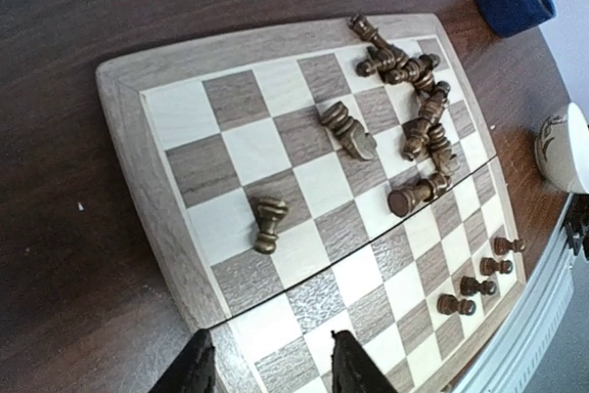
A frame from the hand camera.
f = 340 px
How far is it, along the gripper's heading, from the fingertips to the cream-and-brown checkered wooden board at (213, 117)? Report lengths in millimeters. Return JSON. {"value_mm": 106}
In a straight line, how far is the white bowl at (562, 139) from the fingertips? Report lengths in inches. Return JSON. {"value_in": 16}
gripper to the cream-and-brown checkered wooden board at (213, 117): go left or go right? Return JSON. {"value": "left"}
